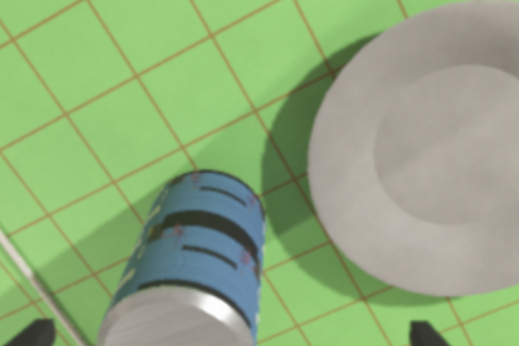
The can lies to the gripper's left.
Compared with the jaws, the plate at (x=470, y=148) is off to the right.
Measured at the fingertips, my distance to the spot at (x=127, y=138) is 23 centimetres.
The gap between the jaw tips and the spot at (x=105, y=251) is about 27 centimetres.
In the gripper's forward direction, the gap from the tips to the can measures 10 centimetres.
